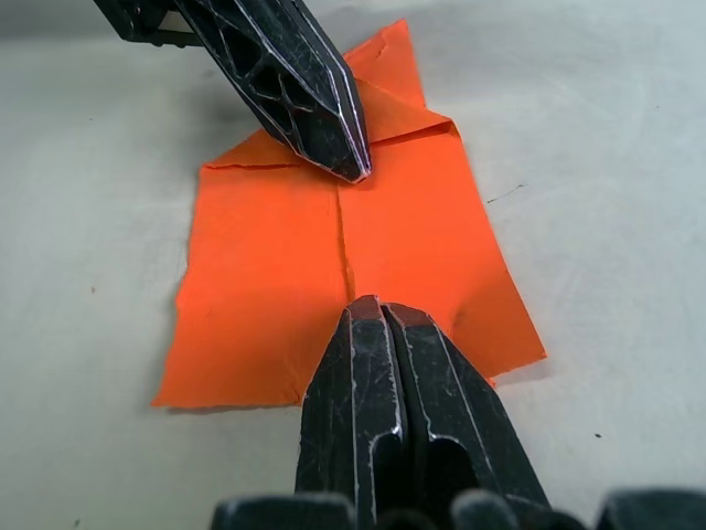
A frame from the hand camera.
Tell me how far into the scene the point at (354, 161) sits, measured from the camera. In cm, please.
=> 13
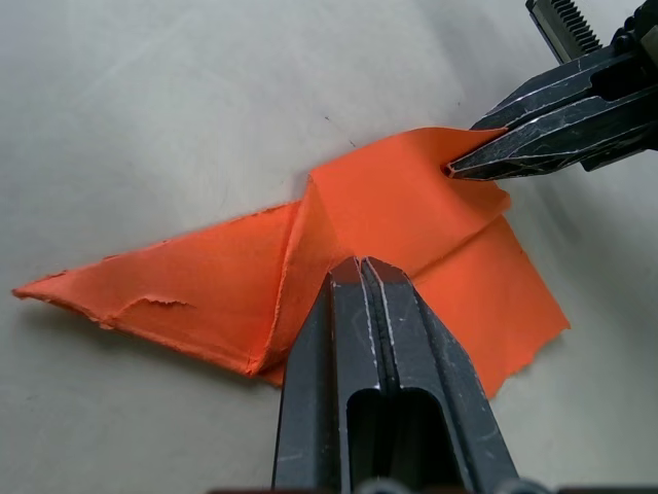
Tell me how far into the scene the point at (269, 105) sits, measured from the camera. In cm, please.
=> 12
